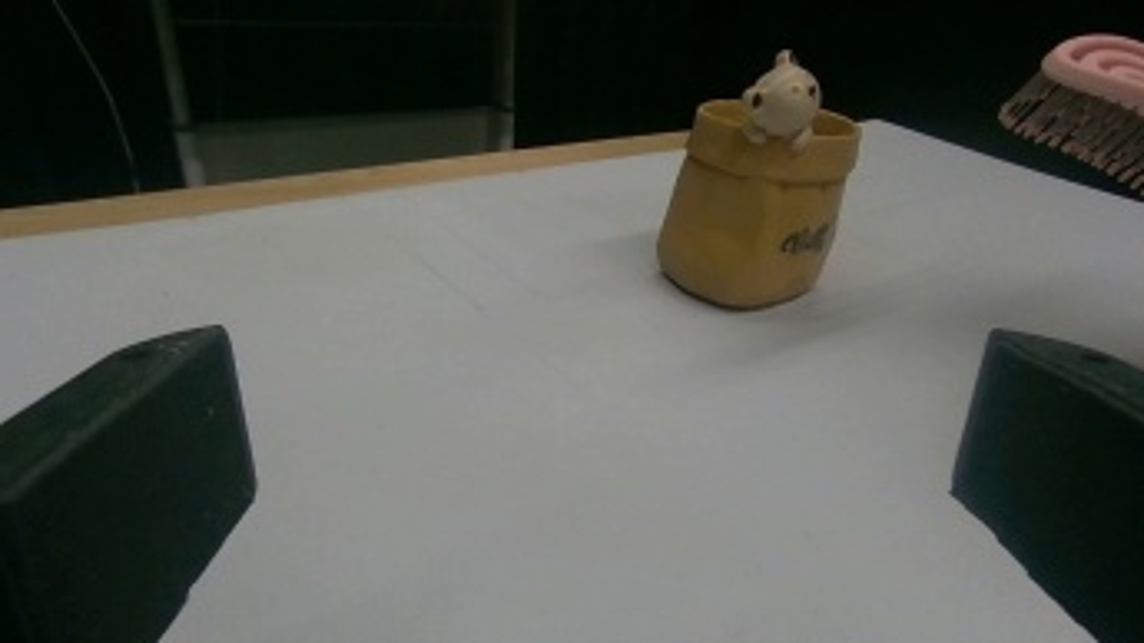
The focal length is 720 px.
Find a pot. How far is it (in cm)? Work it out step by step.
Position in the image: (761, 207)
Edge pixels: (724, 307), (798, 63)
Size in the image = sqrt((798 - 724)^2 + (307 - 63)^2) = 255 px
Real size ≈ 10.3 cm
Distance = focal length * real size / size in the image = 720 * 10.3 / 255 = 29.1 cm
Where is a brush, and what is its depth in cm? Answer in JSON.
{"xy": [1142, 101], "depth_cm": 22.8}
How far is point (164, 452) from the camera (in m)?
0.07
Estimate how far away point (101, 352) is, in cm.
25.8
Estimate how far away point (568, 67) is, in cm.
228.6
